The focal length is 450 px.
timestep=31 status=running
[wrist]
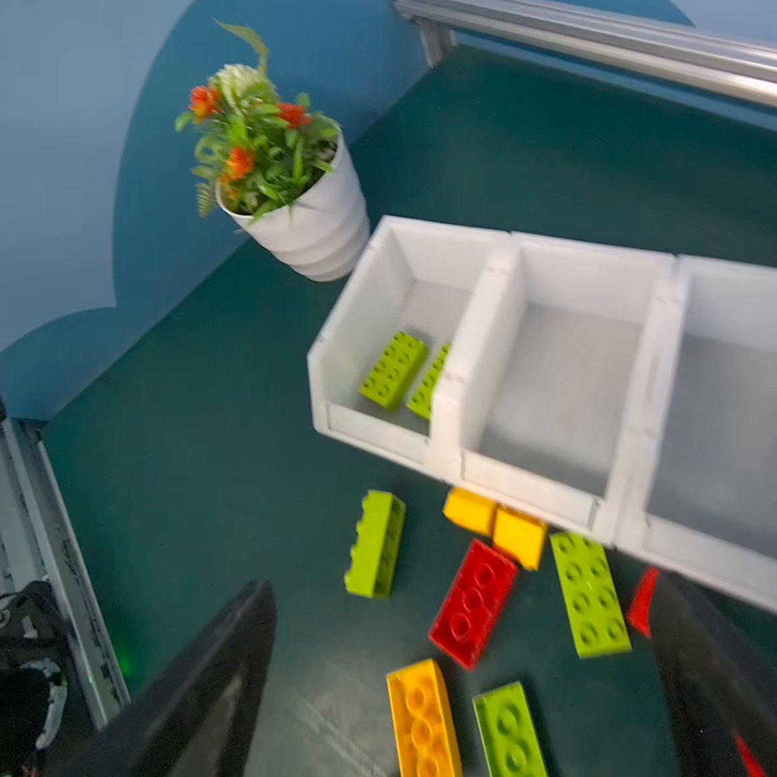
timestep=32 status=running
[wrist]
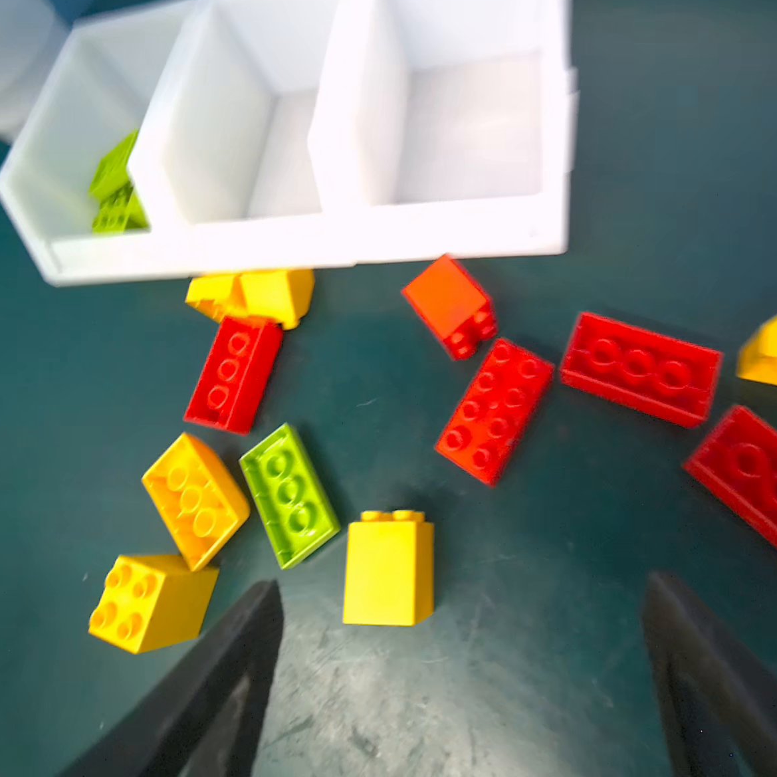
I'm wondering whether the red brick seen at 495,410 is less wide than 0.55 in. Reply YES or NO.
NO
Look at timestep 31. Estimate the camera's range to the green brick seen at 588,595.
Approx. 11.2 in
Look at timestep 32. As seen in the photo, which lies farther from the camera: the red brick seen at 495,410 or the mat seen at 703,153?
The mat
